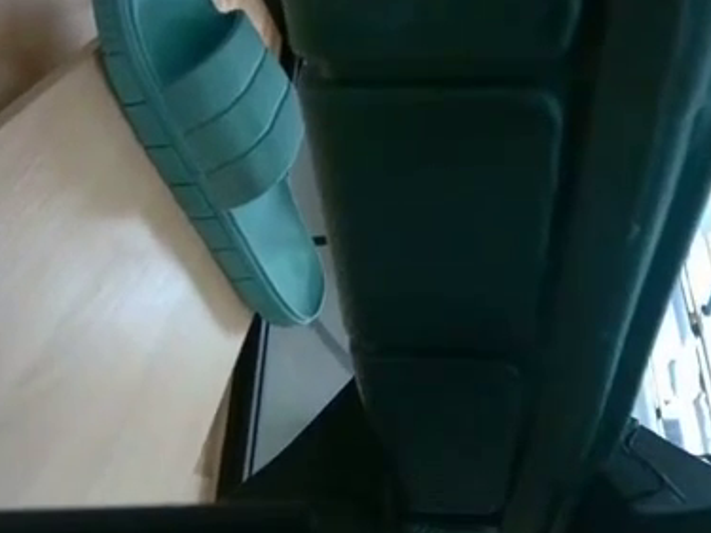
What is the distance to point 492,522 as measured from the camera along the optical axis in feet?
0.245

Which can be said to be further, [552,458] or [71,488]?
[71,488]

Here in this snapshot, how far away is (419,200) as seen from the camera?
53 mm

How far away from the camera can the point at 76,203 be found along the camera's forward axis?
284 millimetres

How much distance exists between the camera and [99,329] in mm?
292

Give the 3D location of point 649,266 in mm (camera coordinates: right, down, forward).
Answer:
(26, 0, 53)

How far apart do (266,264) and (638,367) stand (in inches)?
13.47

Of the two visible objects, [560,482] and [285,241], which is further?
[285,241]

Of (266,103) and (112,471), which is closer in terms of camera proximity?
(112,471)

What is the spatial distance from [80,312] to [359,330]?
24.9 cm

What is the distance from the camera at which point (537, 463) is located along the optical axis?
0.067m

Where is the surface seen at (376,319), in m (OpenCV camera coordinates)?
(0.002, 0.005, 0.061)

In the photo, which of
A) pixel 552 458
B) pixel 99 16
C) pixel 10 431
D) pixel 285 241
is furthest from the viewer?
pixel 285 241

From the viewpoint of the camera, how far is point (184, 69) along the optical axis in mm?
315

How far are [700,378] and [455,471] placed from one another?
4.700m

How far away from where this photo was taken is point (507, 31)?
43mm

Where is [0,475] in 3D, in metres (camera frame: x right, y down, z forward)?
(-0.128, 0.076, 0.235)

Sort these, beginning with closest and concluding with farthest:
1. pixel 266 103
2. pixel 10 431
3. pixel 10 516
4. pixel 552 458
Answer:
pixel 10 516 → pixel 552 458 → pixel 10 431 → pixel 266 103

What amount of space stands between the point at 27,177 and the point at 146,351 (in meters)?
0.106

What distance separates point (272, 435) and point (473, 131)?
1.578 ft

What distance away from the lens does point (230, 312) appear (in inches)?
16.22

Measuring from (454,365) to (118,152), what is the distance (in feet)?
0.952

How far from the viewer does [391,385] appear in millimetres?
66
